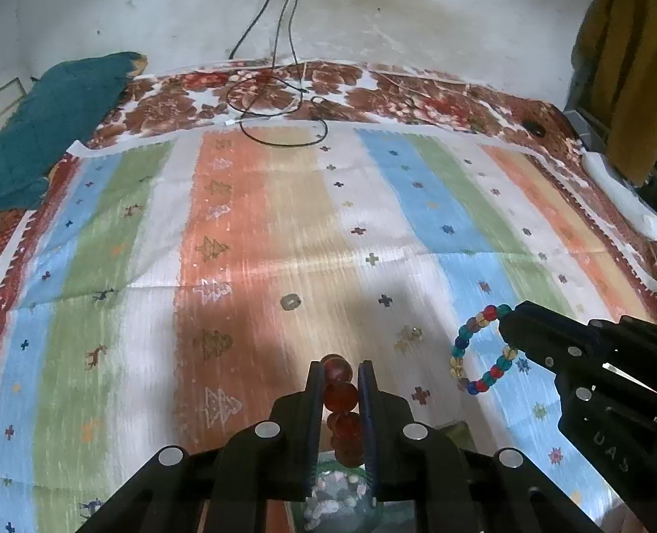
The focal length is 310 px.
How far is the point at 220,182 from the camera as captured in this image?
0.459 m

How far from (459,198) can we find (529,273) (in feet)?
0.601

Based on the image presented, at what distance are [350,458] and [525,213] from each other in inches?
23.26

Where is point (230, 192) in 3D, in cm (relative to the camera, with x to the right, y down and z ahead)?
(-14.6, -11.2, 44.3)

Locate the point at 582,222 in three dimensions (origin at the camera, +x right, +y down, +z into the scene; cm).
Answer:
(60.3, -12.3, 56.3)

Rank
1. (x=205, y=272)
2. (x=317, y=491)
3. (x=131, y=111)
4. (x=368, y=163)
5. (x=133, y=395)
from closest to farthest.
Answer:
(x=317, y=491) < (x=133, y=395) < (x=205, y=272) < (x=368, y=163) < (x=131, y=111)

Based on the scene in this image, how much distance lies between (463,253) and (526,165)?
51.7 cm

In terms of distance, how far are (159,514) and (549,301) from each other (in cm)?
48.9

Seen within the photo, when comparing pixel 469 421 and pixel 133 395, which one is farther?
pixel 469 421

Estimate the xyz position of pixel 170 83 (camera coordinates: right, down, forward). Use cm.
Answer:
(-45.2, -53.6, 70.3)

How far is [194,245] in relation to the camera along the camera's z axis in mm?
365

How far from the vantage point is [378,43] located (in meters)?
0.796

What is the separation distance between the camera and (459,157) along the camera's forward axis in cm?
63.0

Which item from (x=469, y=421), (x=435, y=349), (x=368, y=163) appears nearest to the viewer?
(x=469, y=421)

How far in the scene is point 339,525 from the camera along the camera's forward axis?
0.181 metres

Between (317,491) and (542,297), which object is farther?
(542,297)

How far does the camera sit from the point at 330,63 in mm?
800

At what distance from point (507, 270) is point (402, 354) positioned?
22.6 cm

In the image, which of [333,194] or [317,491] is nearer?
[317,491]

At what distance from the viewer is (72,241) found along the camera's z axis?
0.354 meters

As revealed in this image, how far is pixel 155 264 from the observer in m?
0.337

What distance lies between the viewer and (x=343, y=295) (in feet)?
1.125

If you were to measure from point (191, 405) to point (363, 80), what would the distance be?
2.925ft
